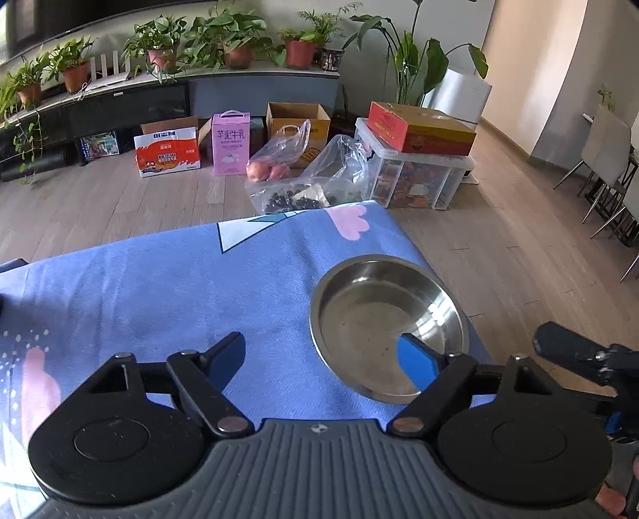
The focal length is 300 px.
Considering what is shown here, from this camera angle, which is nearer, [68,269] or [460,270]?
[68,269]

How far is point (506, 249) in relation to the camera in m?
1.061

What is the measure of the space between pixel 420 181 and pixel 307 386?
1007mm

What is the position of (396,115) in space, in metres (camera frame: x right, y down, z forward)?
(0.251, -0.487, 0.852)

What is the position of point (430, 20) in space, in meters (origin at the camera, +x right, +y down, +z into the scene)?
(0.553, -1.218, 1.027)

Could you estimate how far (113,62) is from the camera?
33.49 inches

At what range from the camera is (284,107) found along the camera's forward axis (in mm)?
1087

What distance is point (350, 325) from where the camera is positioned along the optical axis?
0.655 ft

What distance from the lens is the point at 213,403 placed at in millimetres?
68

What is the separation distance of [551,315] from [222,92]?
5.056 ft

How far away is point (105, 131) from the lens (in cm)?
98.3

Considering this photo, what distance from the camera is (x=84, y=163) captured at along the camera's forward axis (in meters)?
1.055

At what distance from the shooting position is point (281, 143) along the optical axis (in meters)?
1.016

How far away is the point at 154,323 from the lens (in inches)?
7.01

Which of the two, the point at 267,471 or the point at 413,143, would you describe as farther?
the point at 413,143

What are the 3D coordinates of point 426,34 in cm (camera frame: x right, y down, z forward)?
(53.8, -115.5, 108.5)

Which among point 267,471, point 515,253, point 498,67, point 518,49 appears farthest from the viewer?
point 498,67

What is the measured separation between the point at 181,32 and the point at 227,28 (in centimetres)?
20.3

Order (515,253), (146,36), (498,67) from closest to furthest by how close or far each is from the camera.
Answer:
(146,36) → (515,253) → (498,67)

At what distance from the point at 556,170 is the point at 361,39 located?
86.11 inches

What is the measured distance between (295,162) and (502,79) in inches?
86.65

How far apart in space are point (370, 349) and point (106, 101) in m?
1.359

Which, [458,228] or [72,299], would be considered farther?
[458,228]
